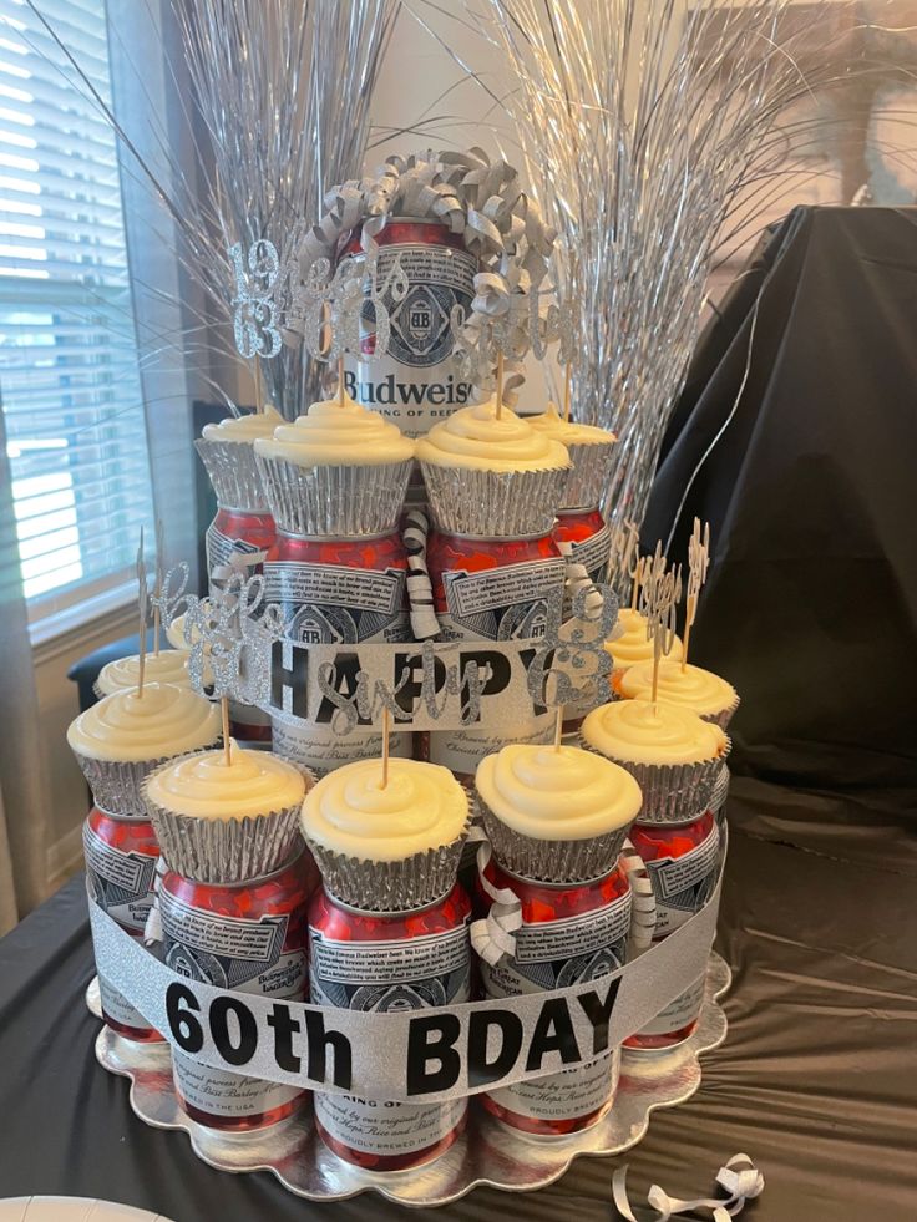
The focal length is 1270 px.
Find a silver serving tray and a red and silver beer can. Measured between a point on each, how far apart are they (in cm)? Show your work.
Silver serving tray: at (450, 1169), depth ~ 55.2 cm
Red and silver beer can: at (384, 985), depth ~ 51.8 cm
Gap across the image ~ 9.3 cm
Depth gap = 55.2 - 51.8 = 3.4 cm
Total distance = sqrt(gap across the image**2 + depth gap**2) = sqrt(9.3**2 + 3.4**2) = 9.9 cm
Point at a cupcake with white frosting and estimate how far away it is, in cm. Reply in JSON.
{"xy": [226, 814], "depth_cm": 52.5}
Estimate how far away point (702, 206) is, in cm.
79.4
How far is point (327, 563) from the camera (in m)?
0.558
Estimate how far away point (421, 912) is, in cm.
52.7
